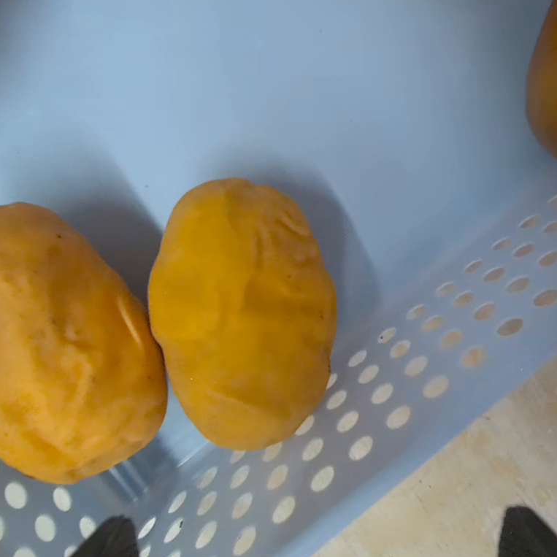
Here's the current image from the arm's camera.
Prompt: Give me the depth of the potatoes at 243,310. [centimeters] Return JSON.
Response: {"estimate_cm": 15.3}

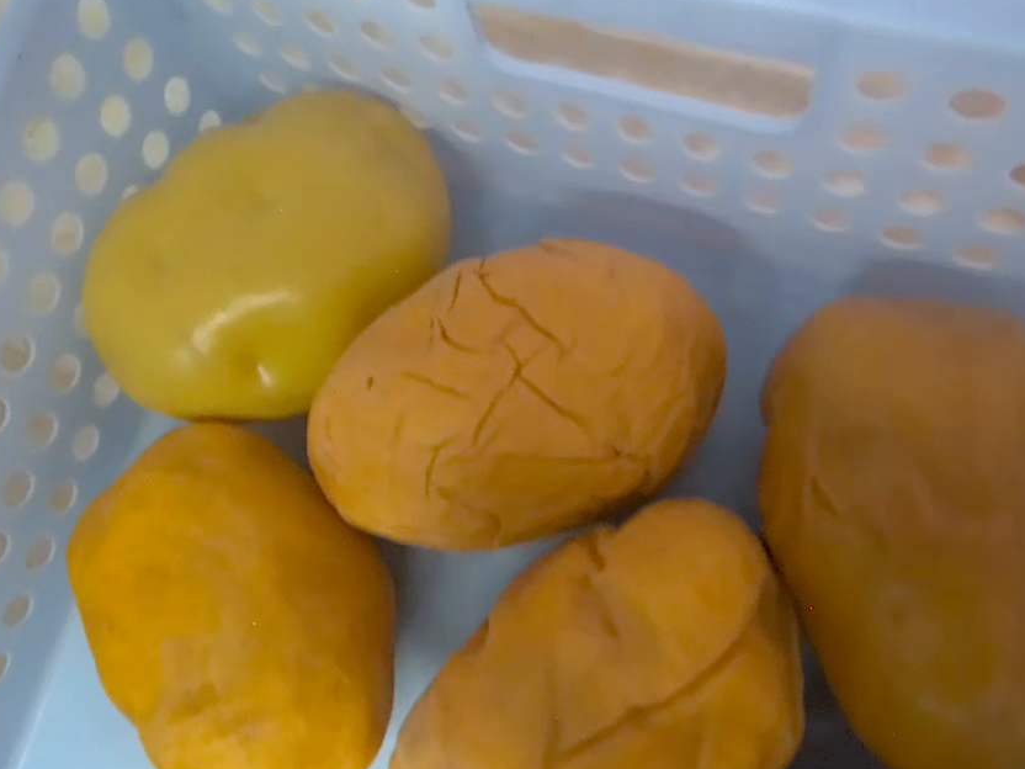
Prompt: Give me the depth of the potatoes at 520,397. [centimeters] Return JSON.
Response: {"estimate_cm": 15.8}

